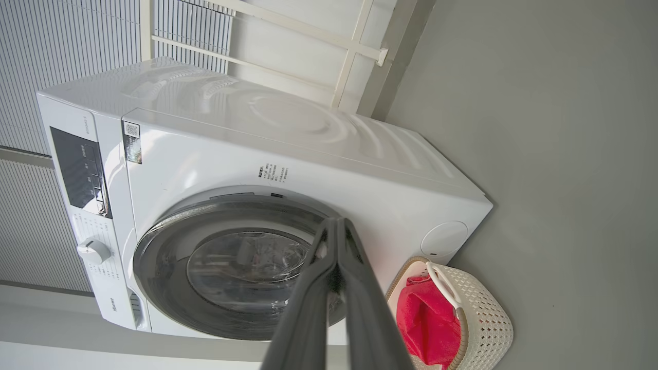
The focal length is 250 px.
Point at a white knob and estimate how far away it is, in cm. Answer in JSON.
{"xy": [92, 251], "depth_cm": 46.6}
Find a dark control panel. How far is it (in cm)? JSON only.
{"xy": [79, 169], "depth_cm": 39.6}
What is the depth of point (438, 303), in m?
0.51
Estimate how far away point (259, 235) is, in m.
0.51
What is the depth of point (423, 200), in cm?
49.2
